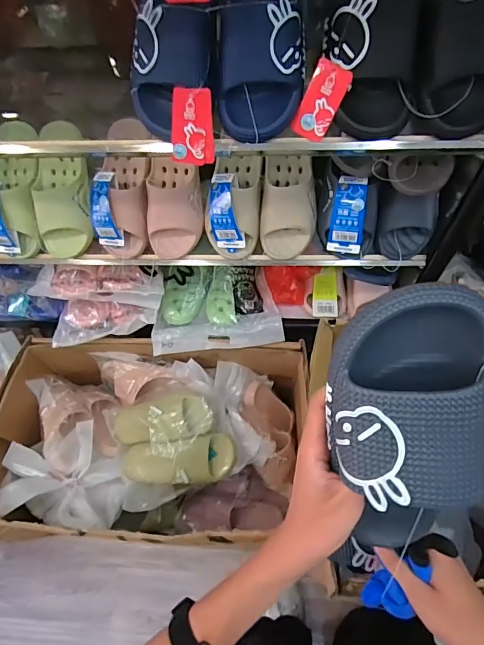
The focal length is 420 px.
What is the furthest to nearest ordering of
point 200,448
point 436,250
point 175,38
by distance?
point 200,448 > point 436,250 > point 175,38

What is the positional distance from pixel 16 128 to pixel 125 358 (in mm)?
545

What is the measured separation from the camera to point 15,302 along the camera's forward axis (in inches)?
38.82

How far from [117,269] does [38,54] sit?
1.734 feet

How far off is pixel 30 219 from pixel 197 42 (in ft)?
1.563

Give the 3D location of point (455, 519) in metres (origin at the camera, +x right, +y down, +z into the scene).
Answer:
(0.495, 0.458, 0.977)

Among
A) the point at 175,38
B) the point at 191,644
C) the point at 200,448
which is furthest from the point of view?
the point at 200,448

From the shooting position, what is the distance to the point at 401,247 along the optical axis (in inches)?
30.34

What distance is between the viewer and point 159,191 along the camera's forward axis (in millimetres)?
745

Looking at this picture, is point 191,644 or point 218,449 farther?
point 218,449

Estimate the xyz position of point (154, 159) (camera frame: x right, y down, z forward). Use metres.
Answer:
(-0.164, -0.305, 0.786)

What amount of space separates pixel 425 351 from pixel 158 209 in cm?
58.1

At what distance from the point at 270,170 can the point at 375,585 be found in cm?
65.8

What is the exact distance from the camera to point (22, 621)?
54.44 inches

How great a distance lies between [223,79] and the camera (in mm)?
531

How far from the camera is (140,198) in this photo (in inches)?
30.51

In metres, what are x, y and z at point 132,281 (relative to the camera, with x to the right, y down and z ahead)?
(-0.238, -0.090, 0.913)

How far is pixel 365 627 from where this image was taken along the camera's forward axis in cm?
111.3

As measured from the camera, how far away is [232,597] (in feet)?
1.170

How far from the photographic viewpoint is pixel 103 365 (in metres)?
1.104

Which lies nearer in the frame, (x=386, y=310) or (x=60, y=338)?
(x=386, y=310)

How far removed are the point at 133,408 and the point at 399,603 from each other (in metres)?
0.774

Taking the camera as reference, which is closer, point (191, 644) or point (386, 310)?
point (386, 310)
